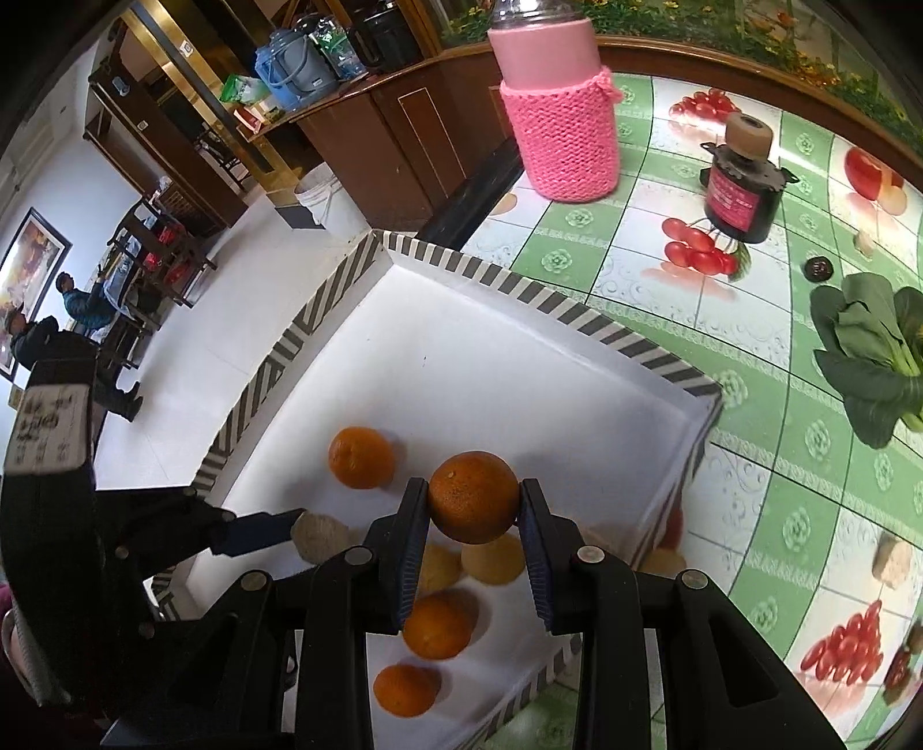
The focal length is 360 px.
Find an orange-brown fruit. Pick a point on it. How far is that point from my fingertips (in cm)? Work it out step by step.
Where the fingertips would meet: at (473, 495), depth ≈ 12.9 cm
Orange-brown fruit: at (472, 490), depth ≈ 10.5 cm
Forward = object depth - fingertip depth = 10.5 - 12.9 = -2.4 cm
Right of the fingertips ≈ 0.0 cm
Down from the fingertips ≈ -0.8 cm
Straight-line distance = sqrt(forward^2 + right^2 + down^2) = sqrt((-2.4)^2 + 0.0^2 + (-0.8)^2) = 2.5 cm
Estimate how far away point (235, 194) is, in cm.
236.5
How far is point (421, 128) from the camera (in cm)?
95.2
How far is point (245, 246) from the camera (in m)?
2.109
